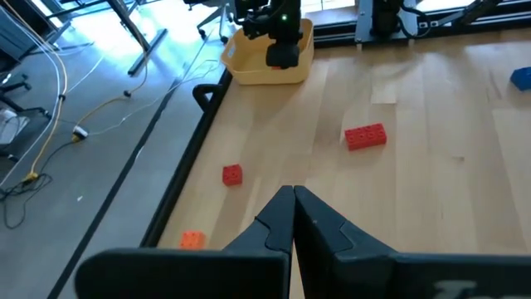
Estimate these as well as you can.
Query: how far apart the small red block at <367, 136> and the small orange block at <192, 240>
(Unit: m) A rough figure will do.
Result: 0.34 m
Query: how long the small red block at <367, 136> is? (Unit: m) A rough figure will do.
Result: 0.07 m
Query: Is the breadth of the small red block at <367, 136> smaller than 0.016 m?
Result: No
